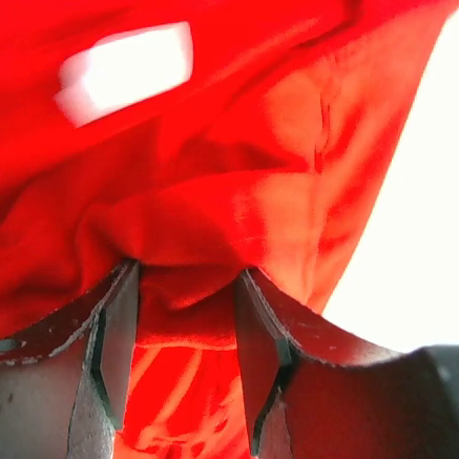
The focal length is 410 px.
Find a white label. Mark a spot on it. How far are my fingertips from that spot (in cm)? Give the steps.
Where the fingertips would meet: pixel (182, 265), depth ≈ 14.9 cm
White label: pixel (126, 65), depth ≈ 13.4 cm
Forward = object depth - fingertip depth = 13.4 - 14.9 = -1.5 cm
Right of the fingertips ≈ -1.8 cm
Down from the fingertips ≈ -6.7 cm
Straight-line distance = √(forward² + right² + down²) = √((-1.5)² + (-1.8)² + (-6.7)²) = 7.1 cm
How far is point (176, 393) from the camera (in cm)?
18.6
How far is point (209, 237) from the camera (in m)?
0.138
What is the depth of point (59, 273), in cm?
13.8
